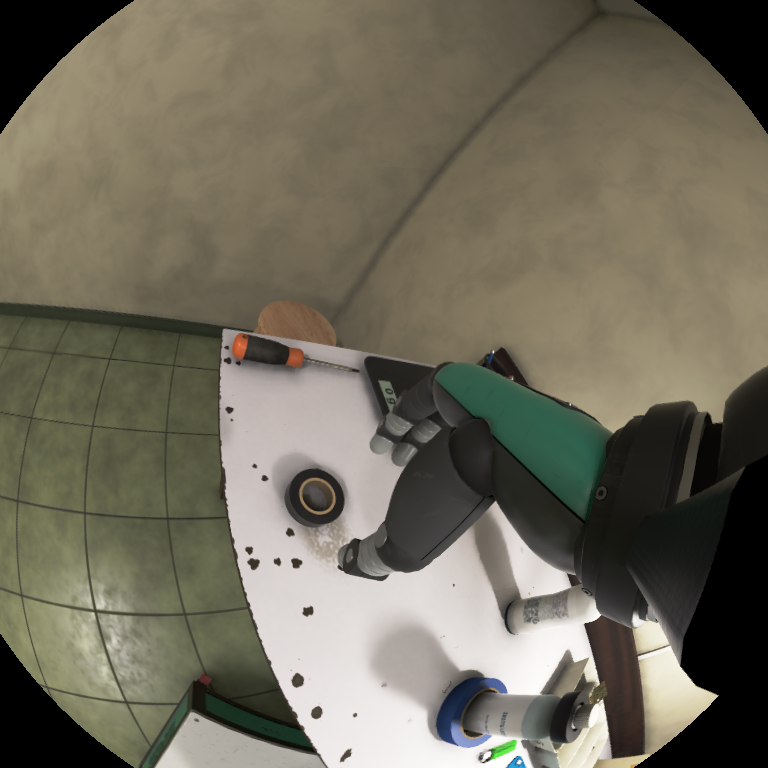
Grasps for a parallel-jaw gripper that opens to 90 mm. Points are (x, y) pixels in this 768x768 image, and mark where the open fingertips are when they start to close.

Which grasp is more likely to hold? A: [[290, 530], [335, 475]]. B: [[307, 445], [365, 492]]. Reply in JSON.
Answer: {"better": "A", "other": "misses"}

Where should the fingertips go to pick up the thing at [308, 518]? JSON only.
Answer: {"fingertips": [[289, 469], [337, 529]]}

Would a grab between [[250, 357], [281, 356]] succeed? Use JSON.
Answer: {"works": false, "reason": "too_narrow"}

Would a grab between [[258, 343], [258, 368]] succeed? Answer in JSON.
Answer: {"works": true}

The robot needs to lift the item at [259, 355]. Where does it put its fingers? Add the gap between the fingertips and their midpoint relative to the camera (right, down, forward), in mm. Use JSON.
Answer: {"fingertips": [[246, 376], [280, 341]], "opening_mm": 89, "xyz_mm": [-162, -36, 348]}

